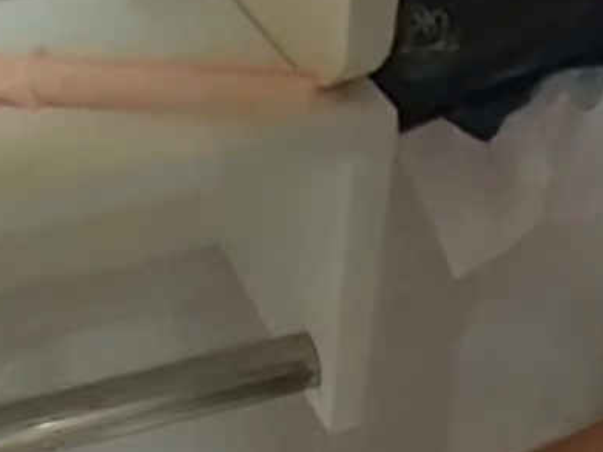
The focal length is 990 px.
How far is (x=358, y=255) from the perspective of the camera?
28.9 centimetres

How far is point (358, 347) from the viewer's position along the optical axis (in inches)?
12.17

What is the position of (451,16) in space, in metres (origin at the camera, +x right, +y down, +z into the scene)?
(0.035, -0.052, 0.270)

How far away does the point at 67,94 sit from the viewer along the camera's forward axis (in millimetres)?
258

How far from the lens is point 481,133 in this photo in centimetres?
36.9

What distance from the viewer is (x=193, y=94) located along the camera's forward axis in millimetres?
252

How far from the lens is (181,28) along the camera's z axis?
0.34 metres

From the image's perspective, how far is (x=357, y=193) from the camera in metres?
0.28

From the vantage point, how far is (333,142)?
26.1 cm

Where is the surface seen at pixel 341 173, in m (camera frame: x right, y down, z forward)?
(0.009, -0.013, 0.268)

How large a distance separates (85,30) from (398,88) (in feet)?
0.38

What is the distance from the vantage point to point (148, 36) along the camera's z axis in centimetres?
34.1

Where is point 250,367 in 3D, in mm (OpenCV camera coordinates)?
(-17, 46, 321)
